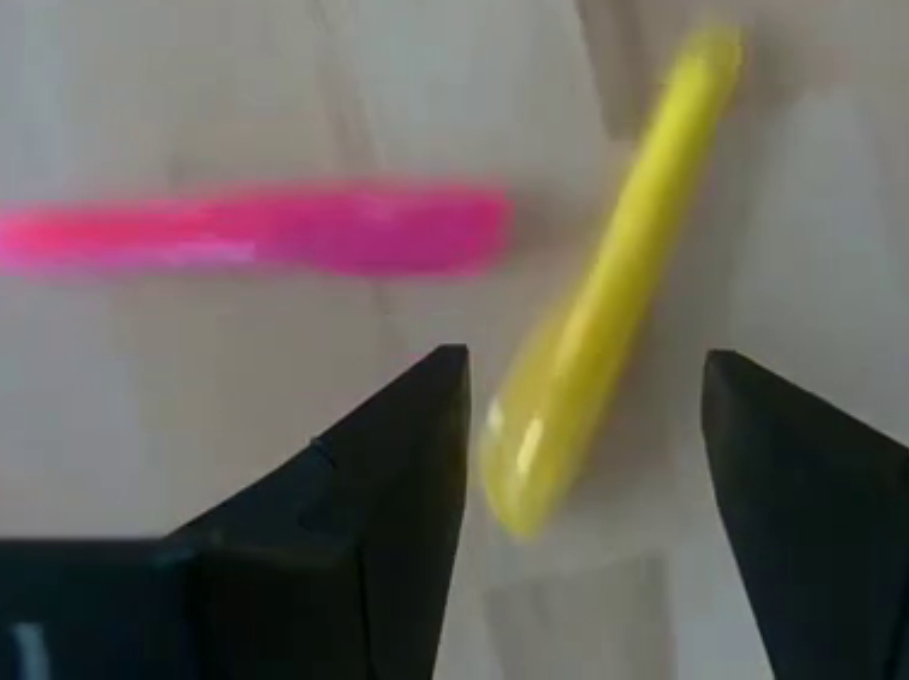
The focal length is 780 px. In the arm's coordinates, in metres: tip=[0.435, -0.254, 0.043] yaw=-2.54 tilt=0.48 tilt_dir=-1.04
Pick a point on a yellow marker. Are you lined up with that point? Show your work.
Yellow marker: at (612, 284)
Going straight down, the gripper lands at: (592, 388)
Error right in the picture ≈ 0.003 m
Error up in the picture ≈ 0.016 m
Picture right, in the arm's axes = (cos(yaw), sin(yaw)) = (cos(-2.54), sin(-2.54)) = (-0.824, -0.566)
Picture up, in the arm's axes = (-sin(yaw), cos(yaw)) = (0.566, -0.824)
Move = error right · picture right + error up · picture up = 0.003 · (-0.824, -0.566) + 0.016 · (0.566, -0.824) = (0.007, -0.015) m
Goal = tip + move = (0.435, -0.254) + (0.007, -0.015) = (0.442, -0.269) m
Length of the move = √(0.007² + (-0.015)²) = 0.017 m
Lined up (within 0.02 m)? 0.017 < 0.02, so yes
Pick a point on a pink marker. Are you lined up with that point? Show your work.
Pink marker: at (236, 229)
Going straight down, the gripper lands at: (592, 388)
Error right in the picture ≈ -0.057 m
Error up in the picture ≈ 0.025 m
Picture right, in the arm's axes = (cos(yaw), sin(yaw)) = (cos(-2.54), sin(-2.54)) = (-0.824, -0.566)
Picture up, in the arm's axes = (-sin(yaw), cos(yaw)) = (0.566, -0.824)
Move = error right · picture right + error up · picture up = -0.057 · (-0.824, -0.566) + 0.025 · (0.566, -0.824) = (0.061, 0.012) m
Goal = tip + move = (0.435, -0.254) + (0.061, 0.012) = (0.496, -0.242) m
Length of the move = √(0.061² + 0.012²) = 0.062 m
Lined up (within 0.02 m)? 0.062 ≥ 0.02, so no
